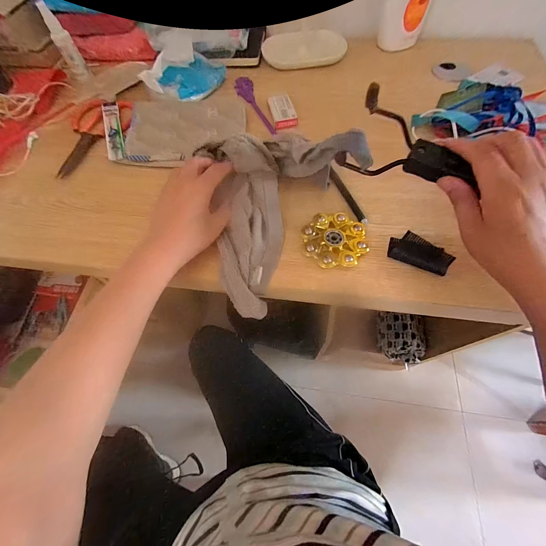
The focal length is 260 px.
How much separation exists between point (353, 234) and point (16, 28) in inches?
28.90

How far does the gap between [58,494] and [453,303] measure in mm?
390

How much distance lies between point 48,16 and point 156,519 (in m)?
1.112

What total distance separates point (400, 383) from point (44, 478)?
1045 millimetres

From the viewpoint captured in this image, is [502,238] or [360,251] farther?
[360,251]

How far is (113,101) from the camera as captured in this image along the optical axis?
0.464 metres

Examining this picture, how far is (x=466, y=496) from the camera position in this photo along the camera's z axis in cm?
77.5

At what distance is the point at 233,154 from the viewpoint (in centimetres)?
30.6

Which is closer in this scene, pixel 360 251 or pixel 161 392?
pixel 360 251

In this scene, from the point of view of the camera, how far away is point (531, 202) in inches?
7.67

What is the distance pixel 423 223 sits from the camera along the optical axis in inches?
12.77

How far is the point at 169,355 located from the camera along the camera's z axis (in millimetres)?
1164

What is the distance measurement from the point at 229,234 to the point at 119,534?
0.815 m

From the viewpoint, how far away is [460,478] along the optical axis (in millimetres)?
800

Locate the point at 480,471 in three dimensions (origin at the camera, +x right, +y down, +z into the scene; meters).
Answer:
(0.633, 0.605, 0.789)

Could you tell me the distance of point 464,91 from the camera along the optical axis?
0.423 m

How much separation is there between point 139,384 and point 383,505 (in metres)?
1.004

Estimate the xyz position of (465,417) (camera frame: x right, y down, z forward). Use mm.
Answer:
(632, 474, 850)

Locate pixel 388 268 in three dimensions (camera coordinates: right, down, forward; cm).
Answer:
(13.5, -0.5, 30.2)

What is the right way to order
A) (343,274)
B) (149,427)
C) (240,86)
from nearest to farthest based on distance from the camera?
(343,274) < (240,86) < (149,427)

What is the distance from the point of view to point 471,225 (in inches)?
8.93

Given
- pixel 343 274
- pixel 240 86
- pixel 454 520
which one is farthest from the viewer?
pixel 454 520

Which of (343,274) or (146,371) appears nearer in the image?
(343,274)
